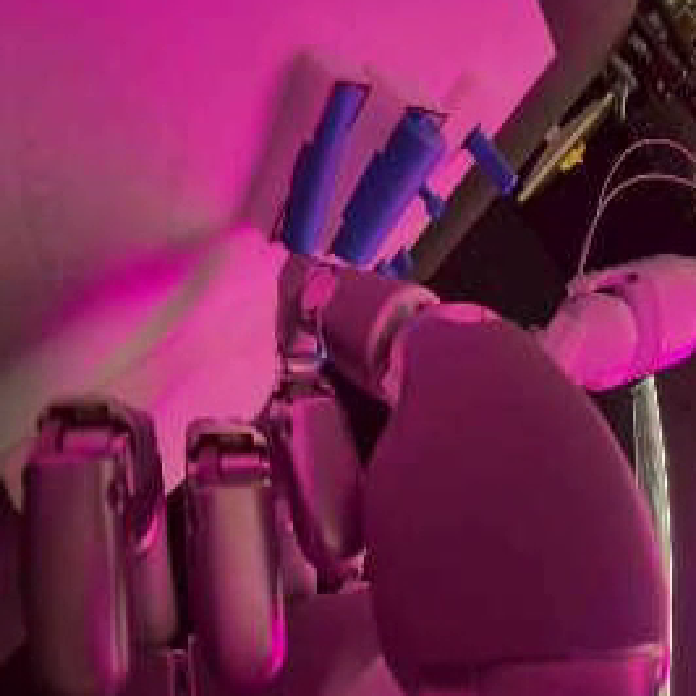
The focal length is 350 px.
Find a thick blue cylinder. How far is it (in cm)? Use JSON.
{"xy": [414, 147], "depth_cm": 12.0}
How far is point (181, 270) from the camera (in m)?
0.115
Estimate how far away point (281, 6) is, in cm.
6.7
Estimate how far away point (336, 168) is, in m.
0.108
